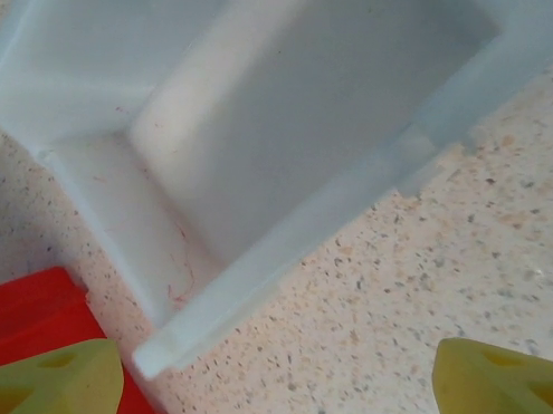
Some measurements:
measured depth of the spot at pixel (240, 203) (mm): 201
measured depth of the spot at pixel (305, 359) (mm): 200
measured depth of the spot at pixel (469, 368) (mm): 79
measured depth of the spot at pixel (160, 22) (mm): 173
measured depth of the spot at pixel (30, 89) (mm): 158
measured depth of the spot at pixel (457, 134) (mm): 83
